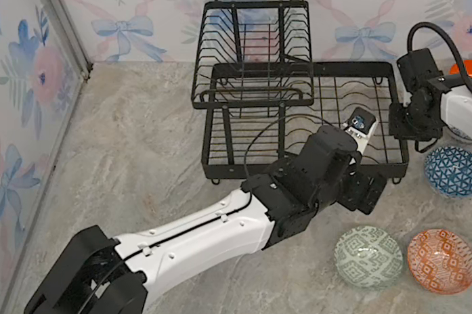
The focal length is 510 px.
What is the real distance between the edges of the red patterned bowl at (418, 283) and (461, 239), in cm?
10.8
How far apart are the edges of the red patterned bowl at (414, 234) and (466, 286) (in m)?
0.12
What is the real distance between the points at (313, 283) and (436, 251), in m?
0.23
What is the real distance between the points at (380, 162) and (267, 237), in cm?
48.8
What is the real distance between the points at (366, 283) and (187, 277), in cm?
44.9
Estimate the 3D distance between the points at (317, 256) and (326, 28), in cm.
53.0
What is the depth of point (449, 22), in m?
1.17
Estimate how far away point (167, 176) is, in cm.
103.6
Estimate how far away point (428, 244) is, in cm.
91.1
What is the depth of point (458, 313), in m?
0.86
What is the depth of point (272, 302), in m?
0.87
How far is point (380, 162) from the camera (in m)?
1.03
